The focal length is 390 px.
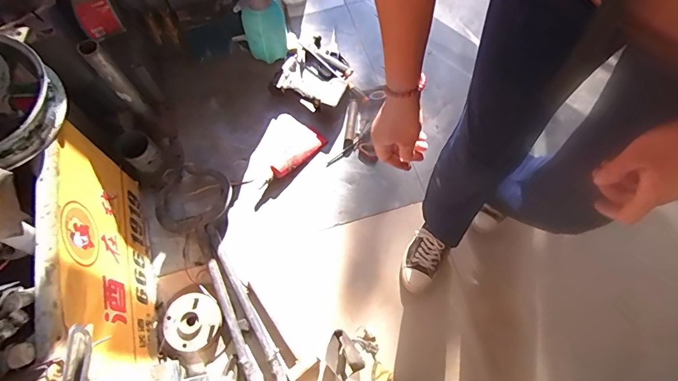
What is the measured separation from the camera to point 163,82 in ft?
4.136

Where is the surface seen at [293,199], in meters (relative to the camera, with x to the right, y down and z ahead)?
(-0.134, 0.027, 1.160)

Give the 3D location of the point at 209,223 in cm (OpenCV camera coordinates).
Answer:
(-35.9, 9.2, 109.2)

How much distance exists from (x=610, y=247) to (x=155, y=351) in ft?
3.982

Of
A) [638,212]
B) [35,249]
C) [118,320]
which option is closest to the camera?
[638,212]

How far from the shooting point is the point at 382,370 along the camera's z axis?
0.957 metres

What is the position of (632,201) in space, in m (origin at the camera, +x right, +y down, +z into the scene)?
(0.321, 0.012, 0.428)

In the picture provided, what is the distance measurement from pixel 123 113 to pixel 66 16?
1.118 feet

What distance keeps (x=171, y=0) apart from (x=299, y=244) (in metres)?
0.816

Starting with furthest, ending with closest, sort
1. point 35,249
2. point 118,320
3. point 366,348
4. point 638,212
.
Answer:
1. point 366,348
2. point 118,320
3. point 35,249
4. point 638,212

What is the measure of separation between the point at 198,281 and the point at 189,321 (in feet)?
0.414

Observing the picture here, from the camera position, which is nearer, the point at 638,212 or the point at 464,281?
the point at 638,212

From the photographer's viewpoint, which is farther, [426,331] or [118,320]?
[426,331]

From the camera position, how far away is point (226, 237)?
3.545 feet

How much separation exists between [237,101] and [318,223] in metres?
0.542

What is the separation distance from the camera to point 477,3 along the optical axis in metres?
1.430

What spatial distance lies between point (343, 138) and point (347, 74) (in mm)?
237

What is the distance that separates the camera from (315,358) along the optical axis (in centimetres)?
95.7

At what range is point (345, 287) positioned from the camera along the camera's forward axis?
1.053 metres

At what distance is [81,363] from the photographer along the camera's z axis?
584 mm

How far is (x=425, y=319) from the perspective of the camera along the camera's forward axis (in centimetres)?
103.7

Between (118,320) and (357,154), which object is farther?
(357,154)

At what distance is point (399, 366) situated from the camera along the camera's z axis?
96.9 centimetres
